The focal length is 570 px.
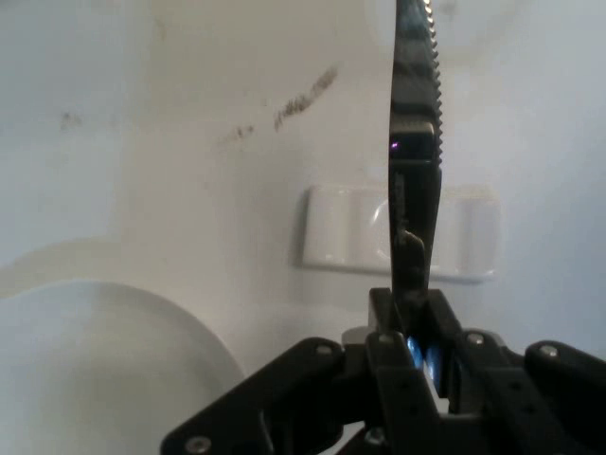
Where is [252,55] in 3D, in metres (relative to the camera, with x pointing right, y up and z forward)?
(-0.027, 0.091, 0.305)

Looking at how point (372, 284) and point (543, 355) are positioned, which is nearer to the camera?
point (543, 355)

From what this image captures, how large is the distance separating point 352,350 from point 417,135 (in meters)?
0.061

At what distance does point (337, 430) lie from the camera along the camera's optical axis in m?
0.136

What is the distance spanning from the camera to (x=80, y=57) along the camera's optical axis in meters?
0.306

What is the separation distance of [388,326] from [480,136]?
17.8 cm

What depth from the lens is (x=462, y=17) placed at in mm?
306

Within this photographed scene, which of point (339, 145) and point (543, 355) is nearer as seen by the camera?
point (543, 355)

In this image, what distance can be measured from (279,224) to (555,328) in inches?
6.05

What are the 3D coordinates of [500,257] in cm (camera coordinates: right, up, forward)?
(10.2, -1.6, 29.8)

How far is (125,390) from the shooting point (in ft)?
0.975

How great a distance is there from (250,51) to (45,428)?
0.223 m

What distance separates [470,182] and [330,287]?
0.092m

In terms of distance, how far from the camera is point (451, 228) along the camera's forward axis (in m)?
0.292

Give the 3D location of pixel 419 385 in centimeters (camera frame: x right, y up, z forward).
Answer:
(2.2, -3.1, 11.1)

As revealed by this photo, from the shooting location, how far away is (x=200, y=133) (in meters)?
0.304

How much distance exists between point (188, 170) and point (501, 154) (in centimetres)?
16.5

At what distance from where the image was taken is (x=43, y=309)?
295mm

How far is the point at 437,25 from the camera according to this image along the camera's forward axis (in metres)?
0.306

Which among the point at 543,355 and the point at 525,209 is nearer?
the point at 543,355

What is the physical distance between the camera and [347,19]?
1.003ft
